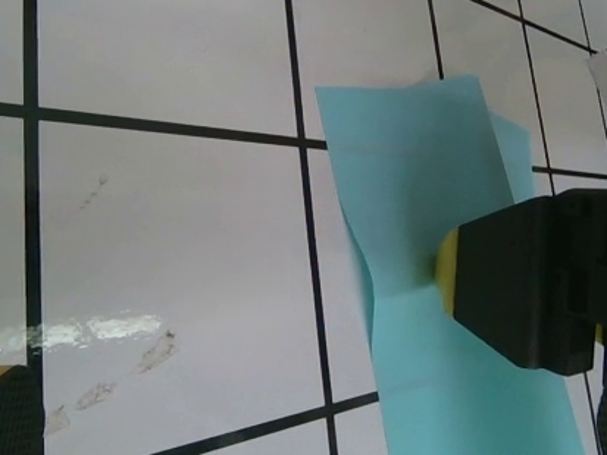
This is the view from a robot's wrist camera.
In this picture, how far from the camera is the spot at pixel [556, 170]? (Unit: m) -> ~0.360 m.
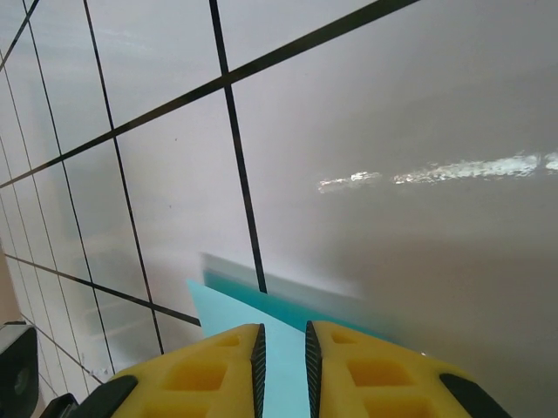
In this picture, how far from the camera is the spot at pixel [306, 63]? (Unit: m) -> ~0.095 m.
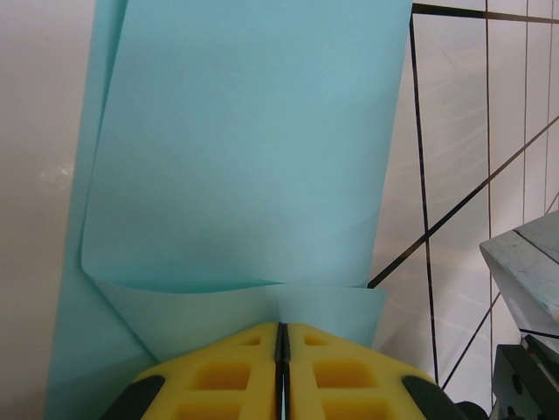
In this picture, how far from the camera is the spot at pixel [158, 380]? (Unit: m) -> ~0.063 m.
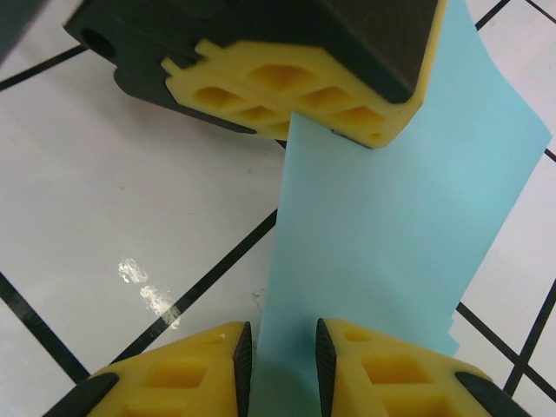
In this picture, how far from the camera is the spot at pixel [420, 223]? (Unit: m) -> ~0.127 m.
